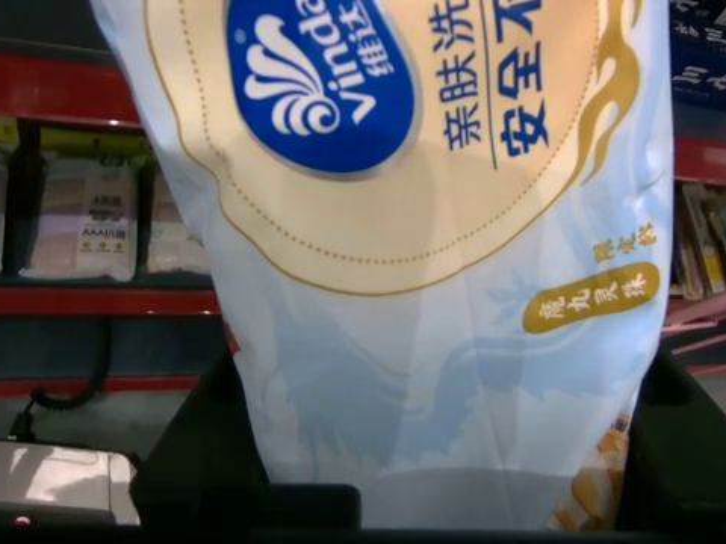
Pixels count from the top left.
[request] Camera distance of the spot at pixel (x=65, y=198) (cm)?
[reply] 69.1 cm
[request] How much distance separates the camera from the spot at pixel (x=127, y=156) (cm)?
[reply] 74.1 cm
[request] Between the spot at pixel (x=26, y=231) and the spot at pixel (x=153, y=254), what's the distance (cm)?
[reply] 16.2 cm
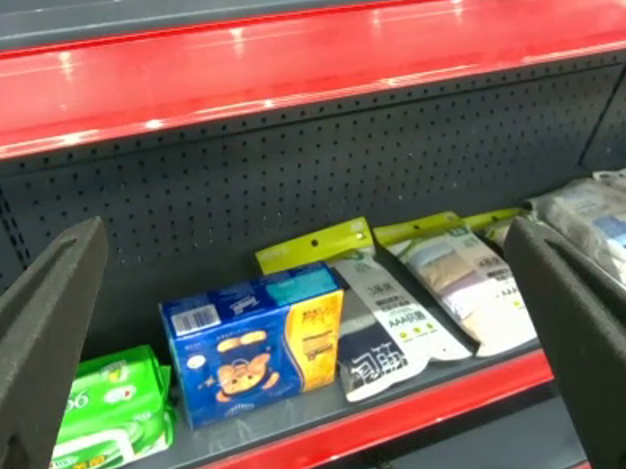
[request] Camera distance of the spot at pixel (x=431, y=55) (cm)?
[reply] 26.8 cm
[request] How much distance separates the camera from the spot at pixel (x=613, y=303) (cm)?
[reply] 10.4 cm
[request] Between the spot at pixel (x=431, y=55) and the spot at pixel (x=28, y=453), what's the distance (cm)?
[reply] 24.9 cm
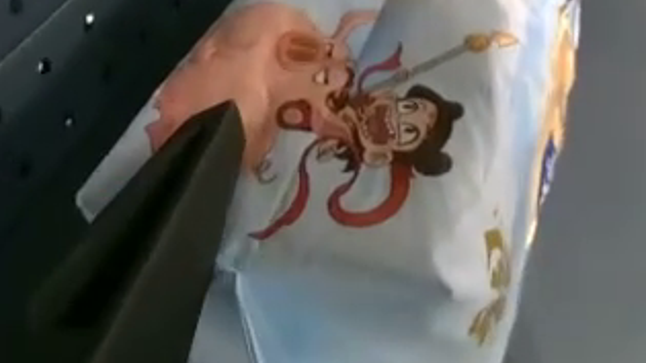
[request] Camera distance of the spot at pixel (x=95, y=353) (cm)?
[reply] 8.0 cm
[request] How much distance separates the camera from the spot at pixel (x=407, y=99) (cm)?
[reply] 12.3 cm
[request] Between the spot at pixel (x=368, y=341) and the spot at pixel (x=507, y=87), what's the distance (cm)?
[reply] 5.5 cm
